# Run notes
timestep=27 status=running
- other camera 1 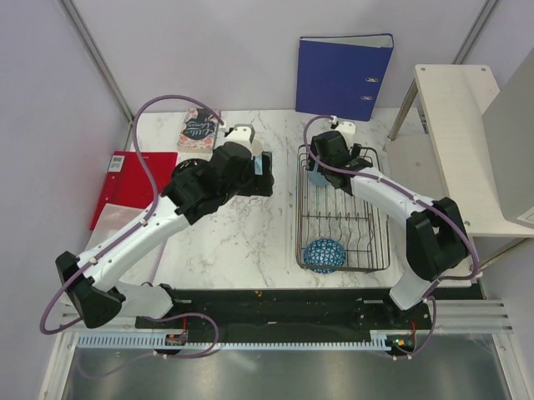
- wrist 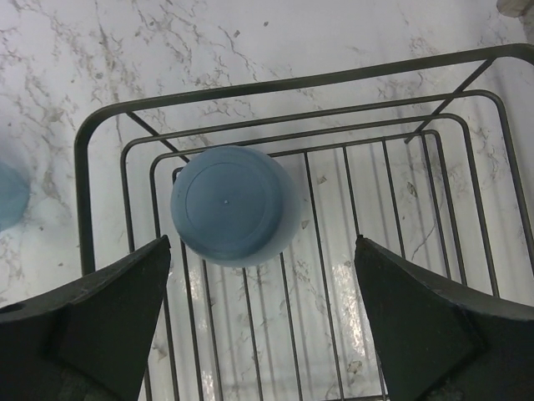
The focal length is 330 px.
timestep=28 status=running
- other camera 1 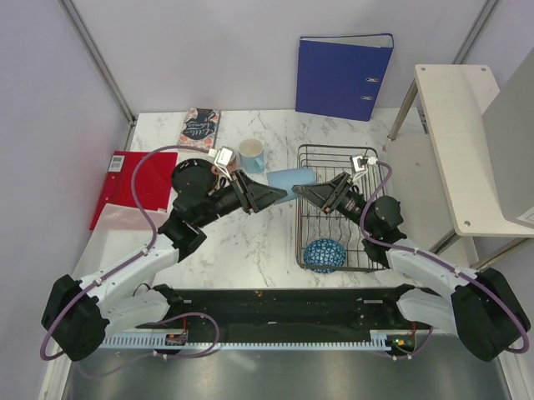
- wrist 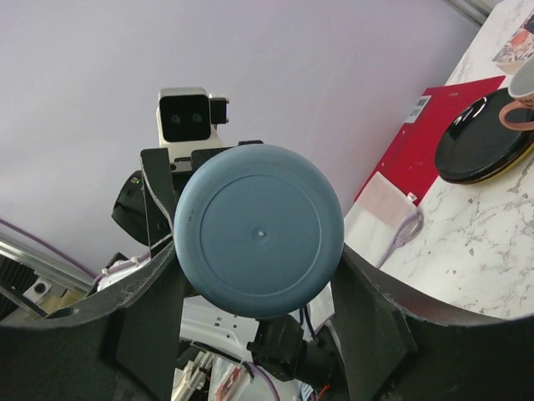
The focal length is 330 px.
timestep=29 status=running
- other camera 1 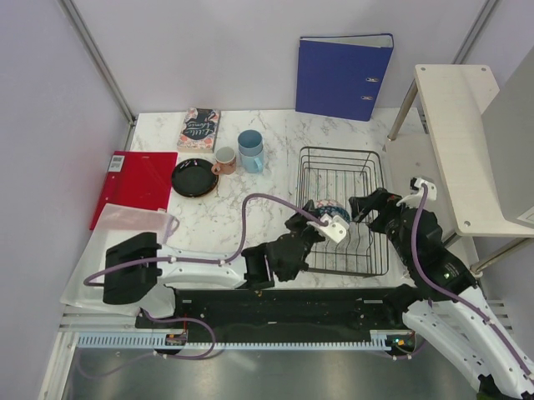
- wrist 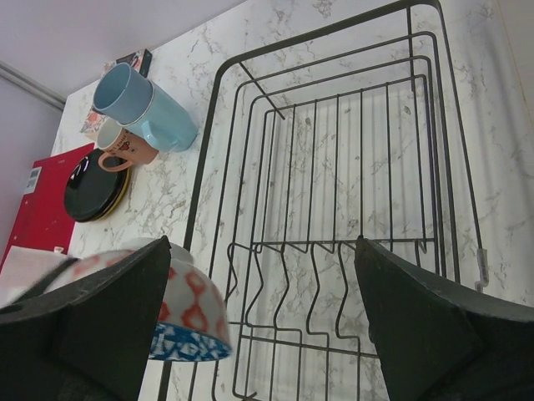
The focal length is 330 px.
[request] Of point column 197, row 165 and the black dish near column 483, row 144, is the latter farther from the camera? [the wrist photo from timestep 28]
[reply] Yes
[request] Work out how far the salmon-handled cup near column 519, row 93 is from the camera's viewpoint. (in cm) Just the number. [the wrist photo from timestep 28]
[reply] 35.5
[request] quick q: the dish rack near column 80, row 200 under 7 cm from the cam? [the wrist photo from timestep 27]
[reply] No
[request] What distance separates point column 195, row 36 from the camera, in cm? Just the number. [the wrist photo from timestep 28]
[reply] 71.5
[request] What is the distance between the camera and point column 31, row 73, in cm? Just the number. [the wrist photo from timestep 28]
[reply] 71.3
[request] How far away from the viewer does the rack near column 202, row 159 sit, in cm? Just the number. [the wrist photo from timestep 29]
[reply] 37.0
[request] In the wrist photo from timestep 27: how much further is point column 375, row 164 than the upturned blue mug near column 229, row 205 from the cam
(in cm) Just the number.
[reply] 12.5
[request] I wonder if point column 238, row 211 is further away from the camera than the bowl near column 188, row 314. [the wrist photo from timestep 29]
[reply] Yes
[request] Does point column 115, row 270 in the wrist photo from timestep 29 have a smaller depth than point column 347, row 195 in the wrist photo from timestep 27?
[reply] Yes
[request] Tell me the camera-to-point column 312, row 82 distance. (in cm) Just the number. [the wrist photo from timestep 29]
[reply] 47.2
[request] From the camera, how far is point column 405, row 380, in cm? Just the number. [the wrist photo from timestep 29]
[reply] 9.7
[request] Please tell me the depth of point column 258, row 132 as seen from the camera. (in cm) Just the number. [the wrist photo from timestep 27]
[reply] 28.1
